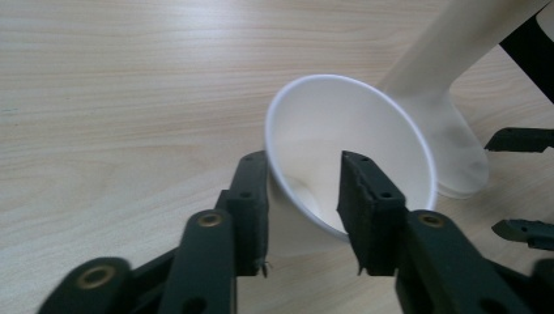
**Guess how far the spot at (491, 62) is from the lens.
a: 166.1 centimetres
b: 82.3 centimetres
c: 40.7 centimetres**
c

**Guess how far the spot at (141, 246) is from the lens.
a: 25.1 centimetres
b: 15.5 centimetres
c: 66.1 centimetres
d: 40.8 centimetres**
b

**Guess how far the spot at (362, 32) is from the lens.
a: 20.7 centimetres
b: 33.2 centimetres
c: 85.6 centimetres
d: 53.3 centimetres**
b

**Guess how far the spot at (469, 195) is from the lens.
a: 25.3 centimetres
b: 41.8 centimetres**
a

